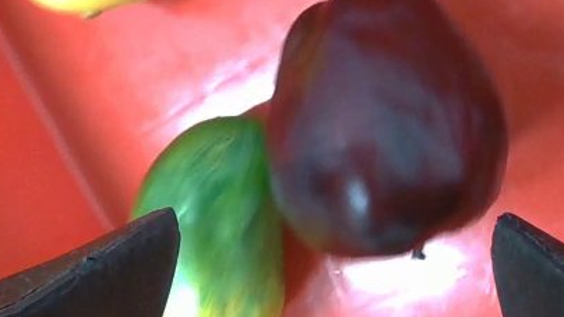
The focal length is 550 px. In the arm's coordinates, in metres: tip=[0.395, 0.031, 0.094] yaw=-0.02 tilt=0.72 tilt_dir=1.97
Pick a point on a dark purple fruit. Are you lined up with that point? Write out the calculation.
Dark purple fruit: pixel (387, 129)
Spot straight below the gripper: (335, 221)
Error right in the image ≈ 0.013 m
Error up in the image ≈ 0.026 m
Image right, in the arm's axes = (cos(yaw), sin(yaw)) = (cos(-0.02), sin(-0.02)) = (1.000, -0.020)
Image up, in the arm's axes = (-sin(yaw), cos(yaw)) = (0.020, 1.000)
Move = error right × image right + error up × image up = 0.013 × (1.000, -0.020) + 0.026 × (0.020, 1.000) = (0.014, 0.026) m
New position = tip + move = (0.395, 0.031) + (0.014, 0.026) = (0.409, 0.057) m
Distance to move = √(0.014² + 0.026²) = 0.030 m
Lined up (within 0.02 m)? 0.030 ≥ 0.02, so no
